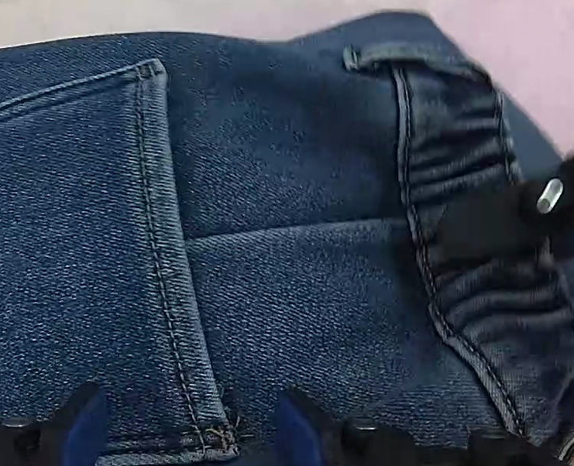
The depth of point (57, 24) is 11.5 in.
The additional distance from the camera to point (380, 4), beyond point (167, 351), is 7.8 in.
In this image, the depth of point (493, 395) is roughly 6.7 in.
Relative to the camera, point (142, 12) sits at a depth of 11.9 in.
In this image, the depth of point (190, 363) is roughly 5.6 in.
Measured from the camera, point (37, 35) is 11.2 in away.
